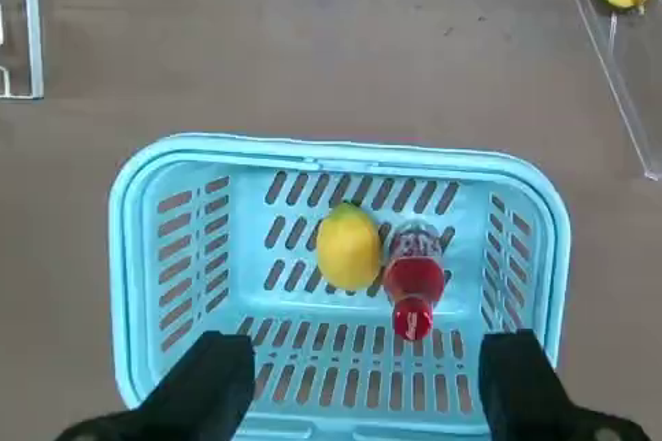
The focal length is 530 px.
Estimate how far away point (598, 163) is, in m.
0.536
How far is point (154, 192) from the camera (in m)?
0.384
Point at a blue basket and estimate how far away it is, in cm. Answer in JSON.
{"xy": [215, 214], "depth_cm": 49.9}
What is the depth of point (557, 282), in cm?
37.2
